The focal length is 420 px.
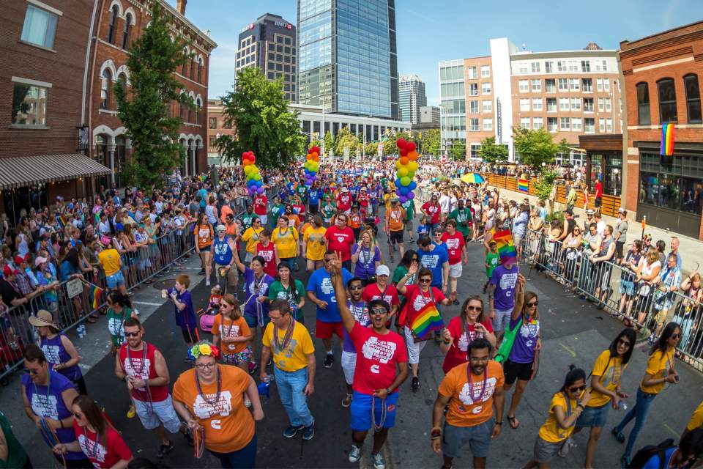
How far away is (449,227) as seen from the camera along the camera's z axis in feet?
30.6

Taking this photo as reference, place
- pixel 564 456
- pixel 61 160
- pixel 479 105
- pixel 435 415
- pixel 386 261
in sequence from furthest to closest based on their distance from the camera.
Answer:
pixel 479 105 → pixel 61 160 → pixel 386 261 → pixel 564 456 → pixel 435 415

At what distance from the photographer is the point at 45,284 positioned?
26.3ft

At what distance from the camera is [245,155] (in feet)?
64.1

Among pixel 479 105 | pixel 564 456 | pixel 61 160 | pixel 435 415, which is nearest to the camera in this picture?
pixel 435 415

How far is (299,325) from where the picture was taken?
4.84m

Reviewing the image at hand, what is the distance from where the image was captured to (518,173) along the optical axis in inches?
1563

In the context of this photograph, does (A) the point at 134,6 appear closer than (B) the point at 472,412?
No

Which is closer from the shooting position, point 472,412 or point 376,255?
point 472,412

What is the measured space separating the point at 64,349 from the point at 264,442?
263 cm

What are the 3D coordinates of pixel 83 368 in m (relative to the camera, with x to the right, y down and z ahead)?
(-4.50, 2.24, 7.08)

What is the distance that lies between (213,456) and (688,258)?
1810 centimetres

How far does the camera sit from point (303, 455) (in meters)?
4.96

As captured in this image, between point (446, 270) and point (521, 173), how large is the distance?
35053 mm

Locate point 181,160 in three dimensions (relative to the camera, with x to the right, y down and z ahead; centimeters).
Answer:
(-831, -364, 2072)

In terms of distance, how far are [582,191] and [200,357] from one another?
101 feet

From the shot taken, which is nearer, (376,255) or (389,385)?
(389,385)

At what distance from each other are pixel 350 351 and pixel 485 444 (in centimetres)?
193

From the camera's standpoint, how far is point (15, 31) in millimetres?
17172

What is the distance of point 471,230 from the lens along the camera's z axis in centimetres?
1667

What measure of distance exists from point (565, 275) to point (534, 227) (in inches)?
97.0

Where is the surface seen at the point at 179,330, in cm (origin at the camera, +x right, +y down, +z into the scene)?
(-347, 193, 849)

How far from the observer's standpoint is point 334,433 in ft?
17.6
